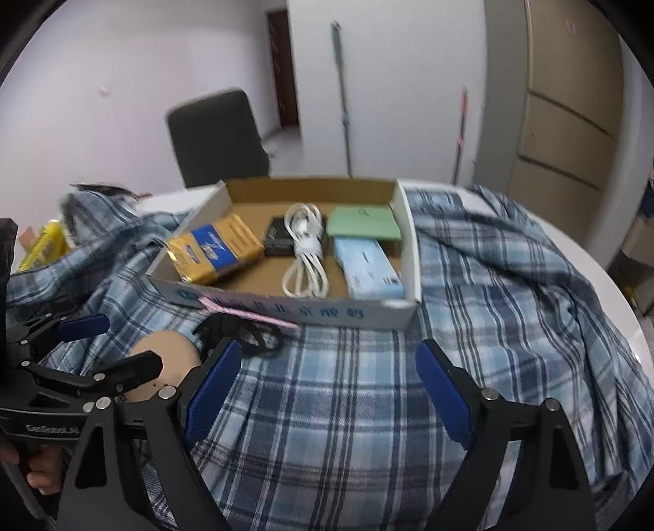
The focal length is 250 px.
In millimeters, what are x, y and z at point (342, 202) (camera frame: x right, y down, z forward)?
(22, -92, 317)

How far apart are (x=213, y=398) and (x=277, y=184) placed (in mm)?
286

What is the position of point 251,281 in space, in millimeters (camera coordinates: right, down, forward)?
(-72, 8, 239)

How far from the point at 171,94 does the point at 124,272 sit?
2233 millimetres

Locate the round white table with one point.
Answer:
(604,286)

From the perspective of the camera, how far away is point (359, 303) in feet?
0.558

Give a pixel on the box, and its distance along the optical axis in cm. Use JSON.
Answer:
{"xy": [285, 310], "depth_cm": 18.8}

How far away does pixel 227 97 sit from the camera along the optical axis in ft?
2.392

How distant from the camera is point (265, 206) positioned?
33.0cm

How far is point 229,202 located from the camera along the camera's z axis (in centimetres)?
33.3

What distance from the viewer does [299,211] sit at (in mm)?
259

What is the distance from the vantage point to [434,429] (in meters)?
0.133

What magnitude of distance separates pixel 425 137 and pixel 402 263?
118.1 cm

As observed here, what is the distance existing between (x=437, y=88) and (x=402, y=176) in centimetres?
54.3

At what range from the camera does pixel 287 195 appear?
0.322 meters

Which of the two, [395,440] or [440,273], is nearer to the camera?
[395,440]

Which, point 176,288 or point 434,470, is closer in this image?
point 434,470

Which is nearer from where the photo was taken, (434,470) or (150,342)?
(434,470)

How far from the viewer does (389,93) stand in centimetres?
96.6
